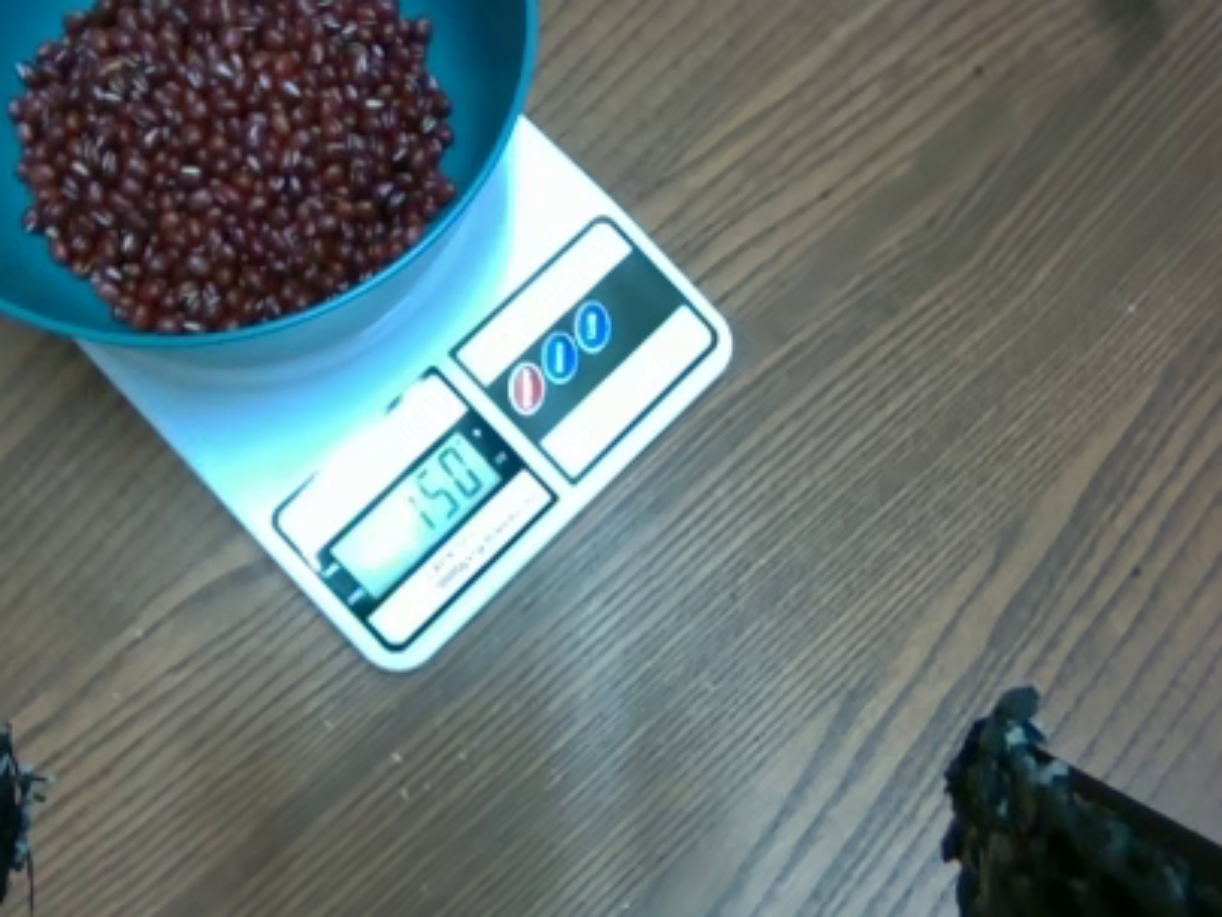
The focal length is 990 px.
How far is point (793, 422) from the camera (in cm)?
32.3
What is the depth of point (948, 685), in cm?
30.6
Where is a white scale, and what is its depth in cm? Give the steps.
Position in the image: (406, 455)
Endpoints: (238, 520), (600, 189)
Size in pixels = √((600 - 238)² + (520 - 189)²) = 491 px
Physical size ≈ 15.2 cm
Distance = focal length · physical size / size in pixels = 990 · 15.2 / 491 = 30.6 cm
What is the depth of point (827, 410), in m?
0.324
